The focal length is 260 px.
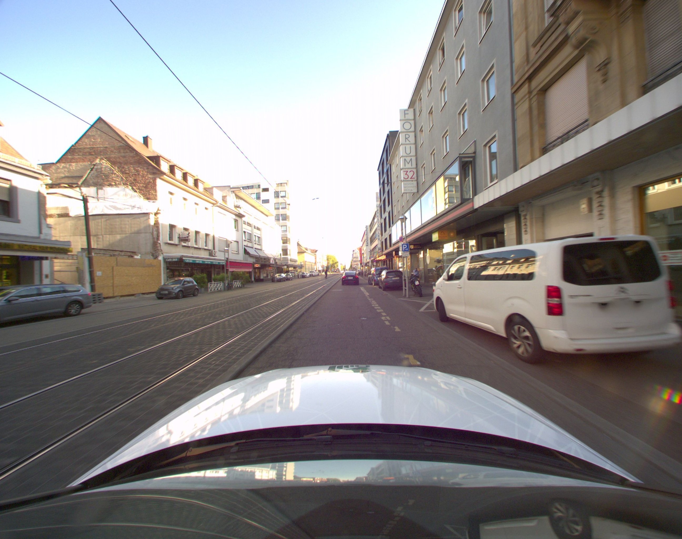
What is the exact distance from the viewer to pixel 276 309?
999cm

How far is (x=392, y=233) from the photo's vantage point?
108 ft

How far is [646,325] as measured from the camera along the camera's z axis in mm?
3529

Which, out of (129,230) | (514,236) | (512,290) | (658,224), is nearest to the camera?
(512,290)

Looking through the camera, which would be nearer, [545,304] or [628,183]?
[545,304]

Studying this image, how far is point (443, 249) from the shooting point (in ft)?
57.1

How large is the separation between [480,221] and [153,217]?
25.6m

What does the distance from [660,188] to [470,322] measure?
20.1ft

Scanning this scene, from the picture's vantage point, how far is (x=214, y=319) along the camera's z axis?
27.5 feet

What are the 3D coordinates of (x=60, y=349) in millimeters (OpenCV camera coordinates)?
(-6088, 1713, 5456)

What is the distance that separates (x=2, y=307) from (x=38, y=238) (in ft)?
22.2

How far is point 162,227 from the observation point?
2274 centimetres

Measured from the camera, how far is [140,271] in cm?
2014

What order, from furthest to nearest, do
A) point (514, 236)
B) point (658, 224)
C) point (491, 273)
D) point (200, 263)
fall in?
point (200, 263)
point (514, 236)
point (658, 224)
point (491, 273)

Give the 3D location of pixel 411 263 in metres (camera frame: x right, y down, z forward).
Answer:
(6.81, -0.47, 26.60)

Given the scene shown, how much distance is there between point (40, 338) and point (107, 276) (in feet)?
43.1

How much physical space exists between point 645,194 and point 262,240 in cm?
4914

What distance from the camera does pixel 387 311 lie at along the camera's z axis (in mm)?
9535

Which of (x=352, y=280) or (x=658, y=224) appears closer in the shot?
(x=658, y=224)

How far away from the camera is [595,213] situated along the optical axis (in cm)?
647

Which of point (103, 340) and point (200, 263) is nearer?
point (103, 340)

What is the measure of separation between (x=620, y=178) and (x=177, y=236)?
1160 inches

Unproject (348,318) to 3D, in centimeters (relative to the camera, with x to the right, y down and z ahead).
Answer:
(9, 162, 831)
